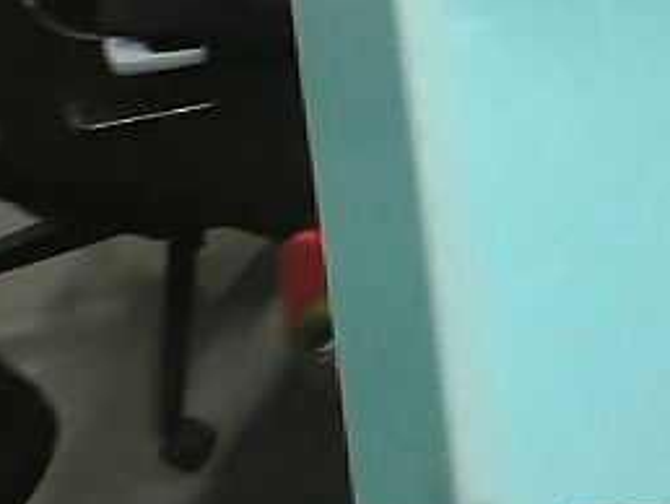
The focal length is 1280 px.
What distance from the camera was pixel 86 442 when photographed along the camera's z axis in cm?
160.0

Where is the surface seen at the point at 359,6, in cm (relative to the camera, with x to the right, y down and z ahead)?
(0.3, -3.2, 16.8)

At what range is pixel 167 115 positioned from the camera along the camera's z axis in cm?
124.5

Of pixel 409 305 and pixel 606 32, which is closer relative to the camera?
pixel 409 305

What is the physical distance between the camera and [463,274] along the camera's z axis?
12.4 cm

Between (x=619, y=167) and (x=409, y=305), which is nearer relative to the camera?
(x=409, y=305)

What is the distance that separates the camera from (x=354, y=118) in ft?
0.600

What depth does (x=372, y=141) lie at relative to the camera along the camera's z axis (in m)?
0.165

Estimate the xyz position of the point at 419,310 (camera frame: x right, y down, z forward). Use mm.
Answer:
(9, 6, 135)

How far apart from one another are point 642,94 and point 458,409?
0.427 ft

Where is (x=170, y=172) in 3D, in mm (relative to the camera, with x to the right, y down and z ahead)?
(-149, -72, 1198)

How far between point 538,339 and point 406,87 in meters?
0.094

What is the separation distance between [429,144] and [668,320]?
0.341 ft

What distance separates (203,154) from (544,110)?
0.990m

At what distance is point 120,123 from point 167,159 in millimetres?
68

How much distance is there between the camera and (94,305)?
1.773m

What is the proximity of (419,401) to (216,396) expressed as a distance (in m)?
1.520

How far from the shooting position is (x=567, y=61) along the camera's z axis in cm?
23.3

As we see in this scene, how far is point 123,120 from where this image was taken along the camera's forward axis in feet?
4.071

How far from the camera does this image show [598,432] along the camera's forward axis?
0.211 m
